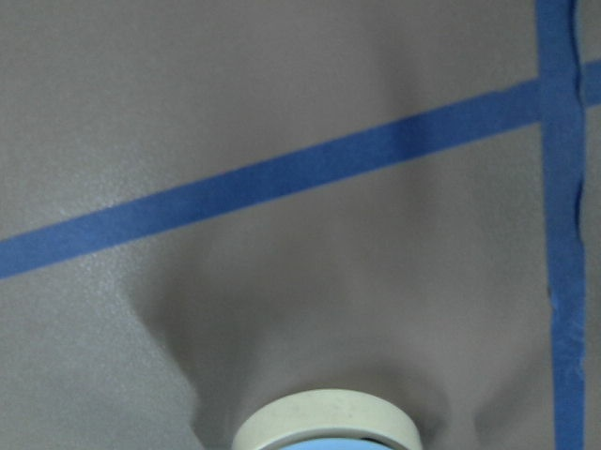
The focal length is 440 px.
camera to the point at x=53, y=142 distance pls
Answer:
The point at x=53, y=142 sits about 10.9 cm away.
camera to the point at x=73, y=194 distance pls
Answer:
The point at x=73, y=194 sits about 11.6 cm away.
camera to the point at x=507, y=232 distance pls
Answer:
The point at x=507, y=232 sits about 12.3 cm away.
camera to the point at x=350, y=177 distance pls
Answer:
The point at x=350, y=177 sits about 11.5 cm away.
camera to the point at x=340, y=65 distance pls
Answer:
The point at x=340, y=65 sits about 10.1 cm away.
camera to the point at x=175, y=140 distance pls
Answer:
The point at x=175, y=140 sits about 10.9 cm away.
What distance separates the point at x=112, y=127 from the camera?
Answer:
It's about 10.7 cm away.
